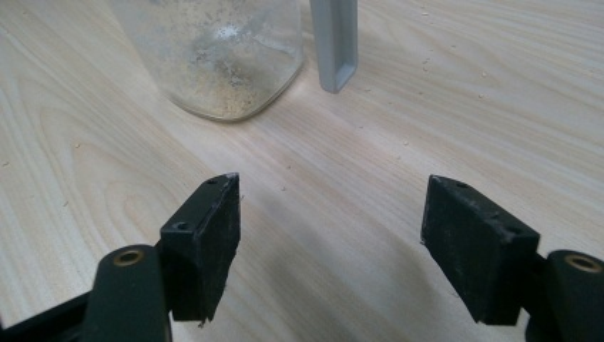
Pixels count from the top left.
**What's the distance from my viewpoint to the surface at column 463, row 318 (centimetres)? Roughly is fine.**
The surface at column 463, row 318 lies at roughly 10cm from the camera.

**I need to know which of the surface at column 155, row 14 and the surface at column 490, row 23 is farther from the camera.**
When the surface at column 155, row 14 and the surface at column 490, row 23 are compared by camera distance, the farther is the surface at column 490, row 23.

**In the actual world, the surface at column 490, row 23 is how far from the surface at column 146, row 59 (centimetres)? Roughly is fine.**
The surface at column 146, row 59 lies at a distance from the surface at column 490, row 23 of about 20cm.

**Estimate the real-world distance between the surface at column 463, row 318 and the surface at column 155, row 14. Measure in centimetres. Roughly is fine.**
The surface at column 463, row 318 and the surface at column 155, row 14 are 15cm apart.

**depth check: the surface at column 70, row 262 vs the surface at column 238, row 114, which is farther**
From the camera's viewpoint, the farther of the surface at column 70, row 262 and the surface at column 238, row 114 is the surface at column 238, row 114.

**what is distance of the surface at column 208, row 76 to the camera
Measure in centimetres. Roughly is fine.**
The z-distance from the camera to the surface at column 208, row 76 is 14cm.

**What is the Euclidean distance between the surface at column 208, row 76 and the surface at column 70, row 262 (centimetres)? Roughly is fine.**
The distance of the surface at column 208, row 76 from the surface at column 70, row 262 is about 9cm.

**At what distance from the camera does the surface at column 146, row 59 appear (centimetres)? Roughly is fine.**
The range from the camera to the surface at column 146, row 59 is 14cm.

